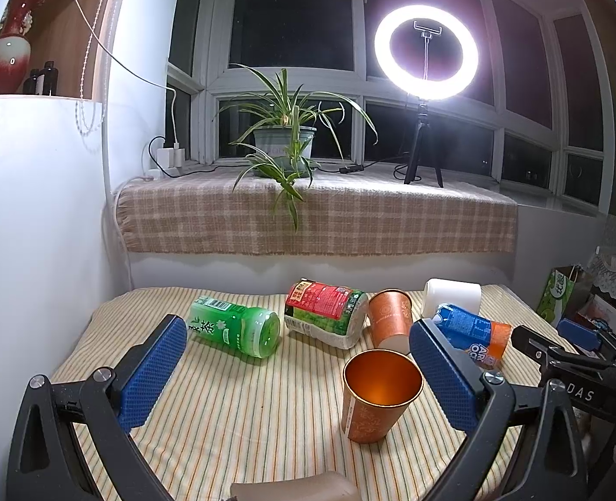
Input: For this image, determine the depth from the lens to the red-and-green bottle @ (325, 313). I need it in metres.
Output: 0.326 m
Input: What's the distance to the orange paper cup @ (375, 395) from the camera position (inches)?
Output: 9.7 in
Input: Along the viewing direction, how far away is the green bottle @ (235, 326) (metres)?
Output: 0.311 m
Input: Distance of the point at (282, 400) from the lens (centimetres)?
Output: 26.6 cm
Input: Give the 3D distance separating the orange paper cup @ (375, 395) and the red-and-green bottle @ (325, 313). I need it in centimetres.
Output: 12.1 cm
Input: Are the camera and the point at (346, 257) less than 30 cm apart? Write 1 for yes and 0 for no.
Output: 0
